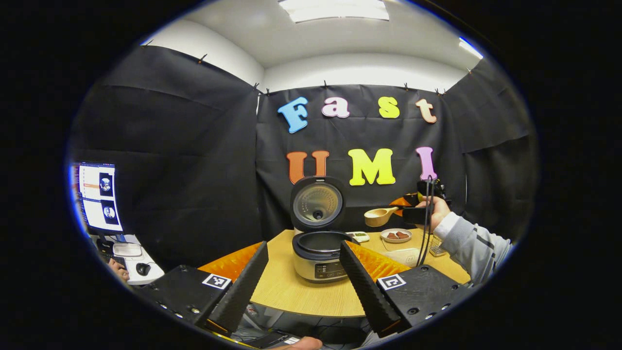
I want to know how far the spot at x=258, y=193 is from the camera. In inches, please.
approx. 45.9 inches
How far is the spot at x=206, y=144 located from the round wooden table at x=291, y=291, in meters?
approx. 0.982 meters
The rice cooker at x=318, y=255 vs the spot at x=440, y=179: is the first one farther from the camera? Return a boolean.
false
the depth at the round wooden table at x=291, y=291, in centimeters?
approx. 35.8 centimeters
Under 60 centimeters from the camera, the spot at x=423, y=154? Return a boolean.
false
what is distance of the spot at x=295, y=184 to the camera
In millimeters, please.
approx. 584 millimeters
